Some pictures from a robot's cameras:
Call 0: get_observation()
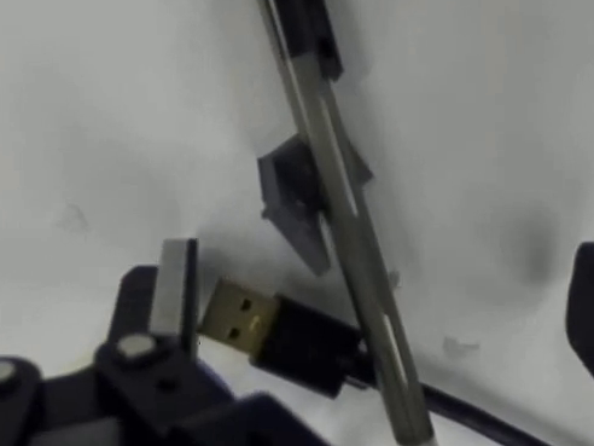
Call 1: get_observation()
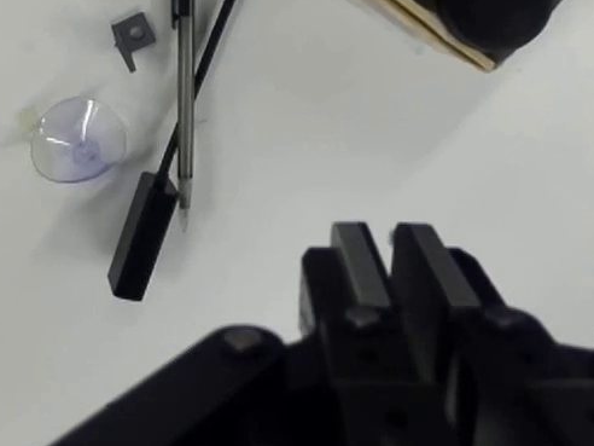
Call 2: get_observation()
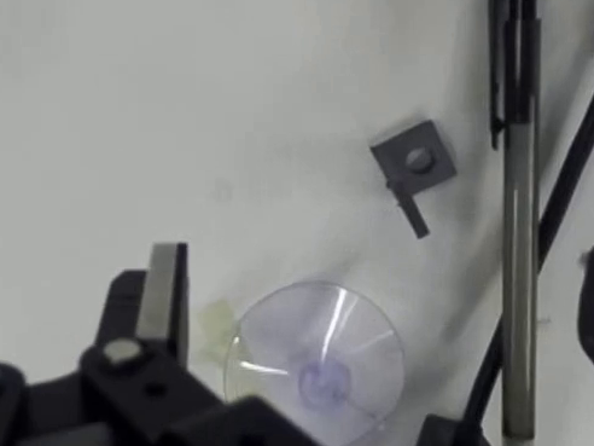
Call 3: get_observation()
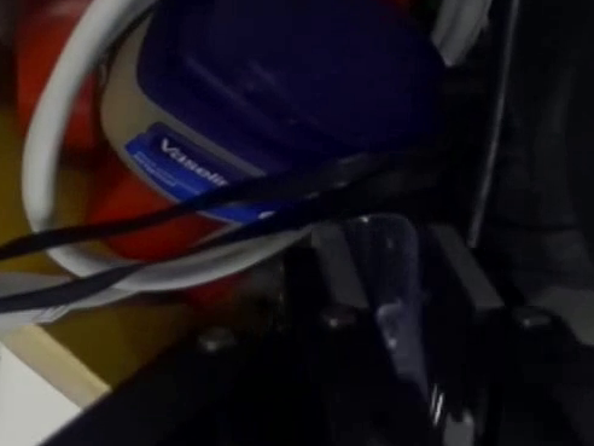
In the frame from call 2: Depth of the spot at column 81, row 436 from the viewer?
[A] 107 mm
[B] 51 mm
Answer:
A
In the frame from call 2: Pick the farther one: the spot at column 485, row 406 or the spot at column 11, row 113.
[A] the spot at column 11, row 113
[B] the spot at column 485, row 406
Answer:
B
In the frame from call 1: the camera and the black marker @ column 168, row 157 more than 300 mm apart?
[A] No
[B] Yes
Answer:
B
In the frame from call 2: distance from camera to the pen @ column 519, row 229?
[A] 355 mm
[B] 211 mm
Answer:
B
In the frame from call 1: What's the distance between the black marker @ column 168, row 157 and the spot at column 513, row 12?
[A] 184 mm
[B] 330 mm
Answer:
A
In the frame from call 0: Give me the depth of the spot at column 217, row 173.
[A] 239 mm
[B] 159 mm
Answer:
B
